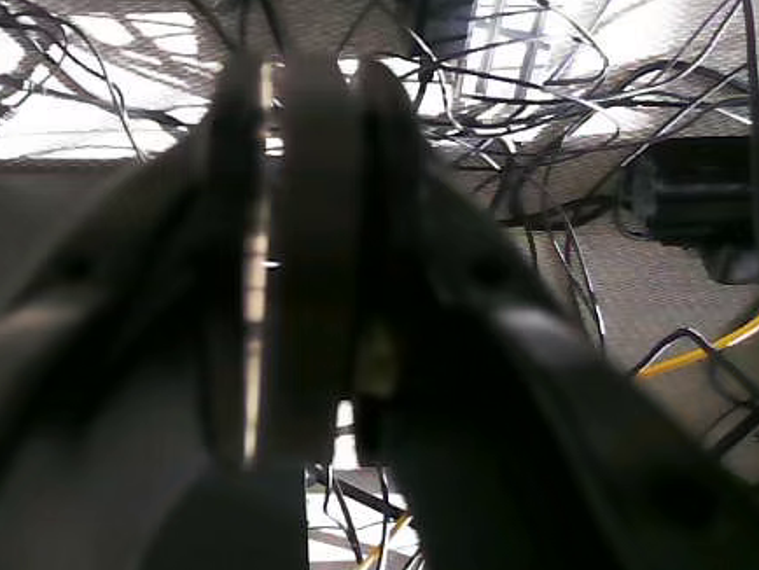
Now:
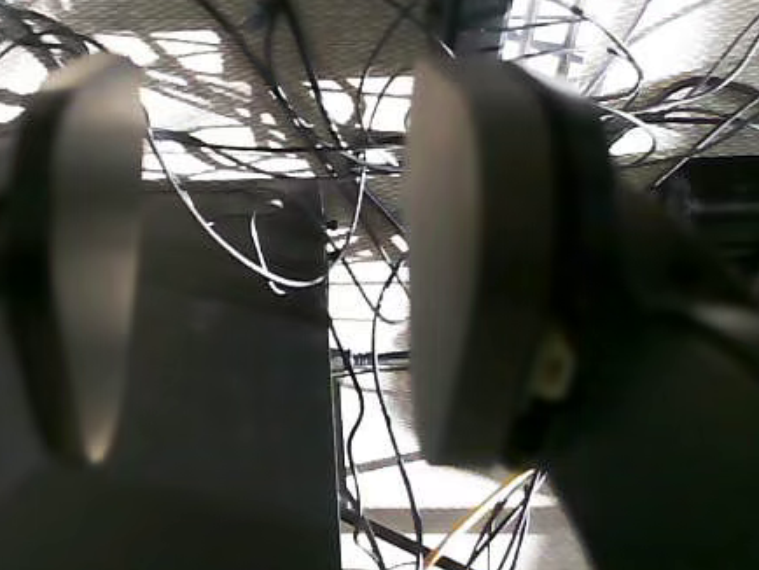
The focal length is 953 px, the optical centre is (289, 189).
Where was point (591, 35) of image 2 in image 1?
[557, 24]
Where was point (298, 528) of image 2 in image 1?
[265, 503]
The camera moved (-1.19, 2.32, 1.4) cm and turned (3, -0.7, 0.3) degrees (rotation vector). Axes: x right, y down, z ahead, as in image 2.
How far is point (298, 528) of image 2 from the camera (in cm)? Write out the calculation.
Same point in image 1: (265, 503)
Lens distortion: small
With the camera's turn undone = (265, 503) rotated by (-3, 0.7, -0.3) degrees = (278, 559)
Shift in y = 559 - 528 = 31 px
Pixels from centre = 559 - 189 = 370 px
Depth = (focal length * move down - pixels from centre * move ahead) / shift = (953 * 2.32 - 370 * 1.4) / 31 = (2210.96 - 518) / 31 = 1692.96 / 31 = 54.6 cm
